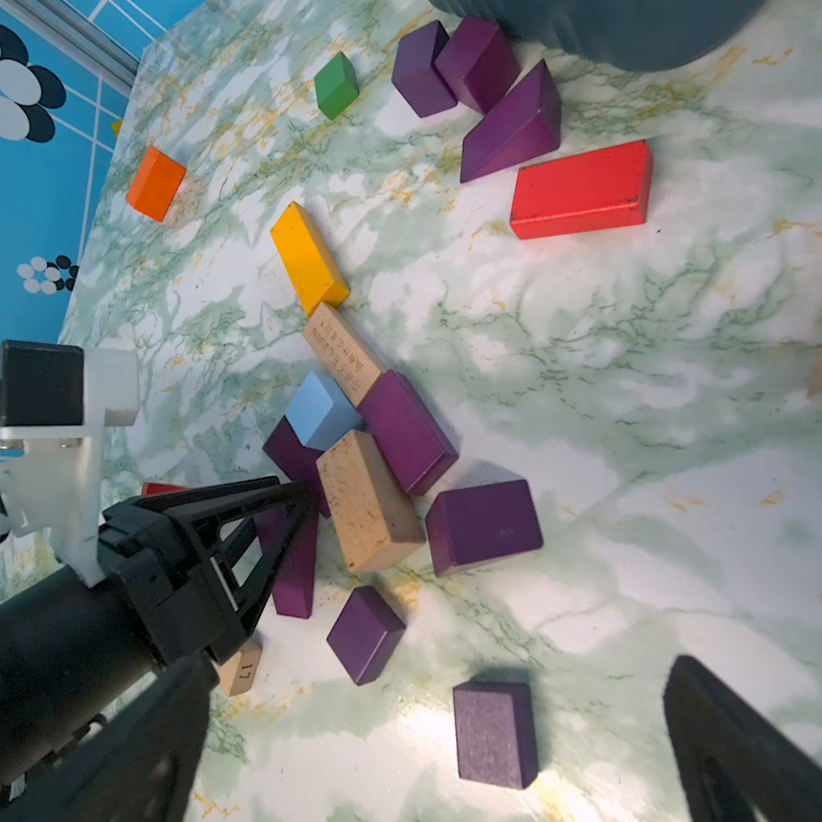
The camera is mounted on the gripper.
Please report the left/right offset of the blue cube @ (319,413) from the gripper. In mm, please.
Something like 57 mm left.
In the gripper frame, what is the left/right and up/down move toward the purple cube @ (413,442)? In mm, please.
It's 6 mm left and 28 mm down in the gripper's frame.
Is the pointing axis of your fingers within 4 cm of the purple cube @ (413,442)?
Yes
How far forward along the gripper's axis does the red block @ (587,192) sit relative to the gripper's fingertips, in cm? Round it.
Still 17 cm.
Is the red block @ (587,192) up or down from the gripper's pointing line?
To aim directly at the red block @ (587,192), the end effector must shift, in its own frame, up.
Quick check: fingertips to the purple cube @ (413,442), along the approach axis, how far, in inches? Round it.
Around 6 in forward.
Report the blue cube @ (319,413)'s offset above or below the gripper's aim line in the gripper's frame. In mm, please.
In the gripper frame, the vertical correction needed to align with the blue cube @ (319,413) is 24 mm down.
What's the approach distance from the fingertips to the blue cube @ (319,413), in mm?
About 164 mm along the axis.
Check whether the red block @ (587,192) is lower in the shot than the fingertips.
No.
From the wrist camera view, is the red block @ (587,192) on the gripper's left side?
No
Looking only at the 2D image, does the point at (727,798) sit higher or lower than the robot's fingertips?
In the 2D image, the point at (727,798) appears lower than the robot's fingertips.
